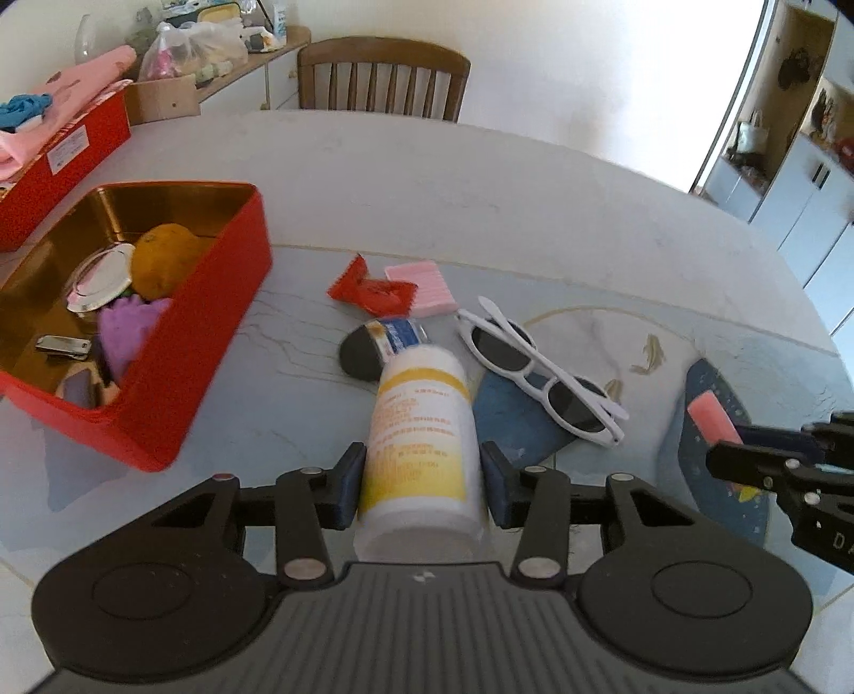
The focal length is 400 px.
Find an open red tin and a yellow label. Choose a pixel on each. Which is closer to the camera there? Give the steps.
Open red tin: pixel (161, 332), depth ≈ 15.8 cm
Yellow label: pixel (418, 438), depth ≈ 12.3 cm
Compare the depths: 12.3 < 15.8
Closer: yellow label
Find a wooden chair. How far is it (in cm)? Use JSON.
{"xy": [384, 50], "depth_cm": 81.0}
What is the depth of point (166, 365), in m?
0.165
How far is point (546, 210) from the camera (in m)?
0.365
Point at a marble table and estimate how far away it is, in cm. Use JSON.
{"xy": [481, 202], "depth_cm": 35.7}
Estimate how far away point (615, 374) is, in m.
0.252
